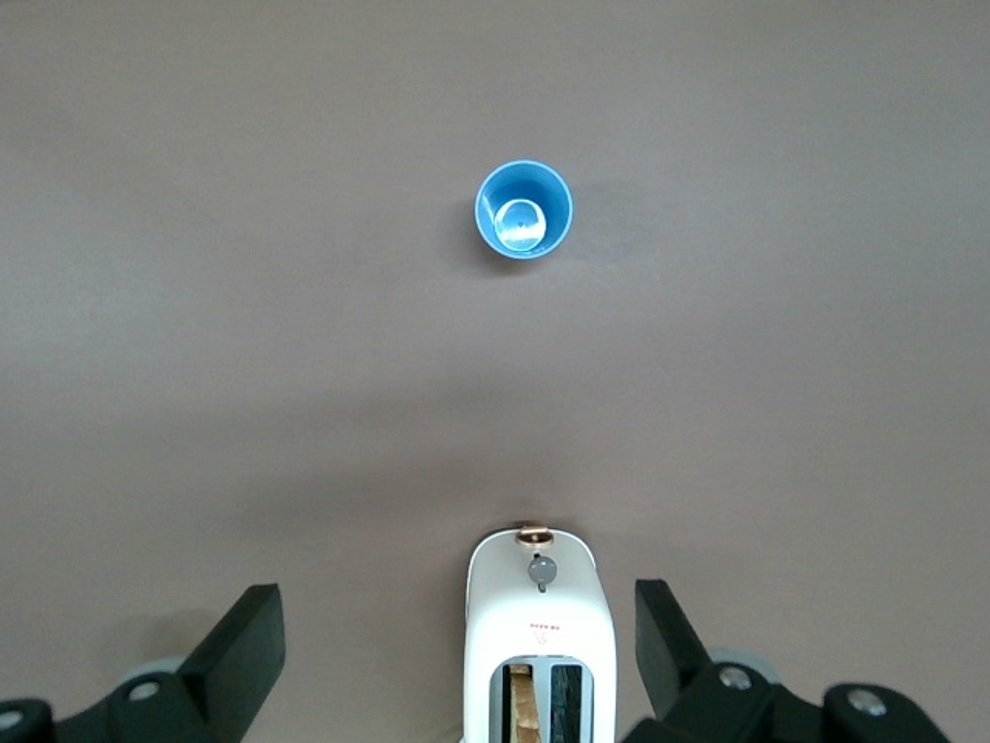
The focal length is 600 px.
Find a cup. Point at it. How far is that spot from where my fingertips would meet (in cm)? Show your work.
Where the fingertips would meet: at (459, 592), depth ≈ 16.4 cm
Cup: at (523, 205), depth ≈ 60.4 cm
Ahead = object depth - fingertip depth = 60.4 - 16.4 = 44.0 cm
Right of the fingertips ≈ 3.6 cm
Down from the fingertips ≈ -23.0 cm
Straight-line distance = √(ahead² + right² + down²) = √(44.0² + 3.6² + (-23.0)²) = 49.8 cm
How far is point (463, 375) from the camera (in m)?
0.635
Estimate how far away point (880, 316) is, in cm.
61.9
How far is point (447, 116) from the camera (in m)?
0.601
